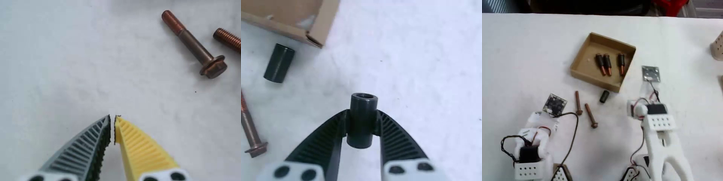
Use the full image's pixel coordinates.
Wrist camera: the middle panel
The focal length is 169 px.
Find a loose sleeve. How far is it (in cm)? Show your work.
Position in the image: (278, 63)
Opposite edges: (272, 81), (286, 46)
Span in the image = √((286 - 272)² + (81 - 46)²) = 38 px
Actual span ≈ 3.4 cm
Depth = focal length · actual span / span in the image = 169 · 3.4 / 38 = 15.1 cm
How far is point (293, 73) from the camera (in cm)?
16.6
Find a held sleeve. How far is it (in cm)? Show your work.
Position in the image: (363, 126)
Opposite edges: (349, 119), (376, 122)
Span in the image = √((376 - 349)² + (122 - 119)²) = 27 px
Actual span ≈ 1.9 cm
Depth = focal length · actual span / span in the image = 169 · 1.9 / 27 = 11.9 cm
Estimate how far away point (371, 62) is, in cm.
15.9
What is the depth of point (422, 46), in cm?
15.5
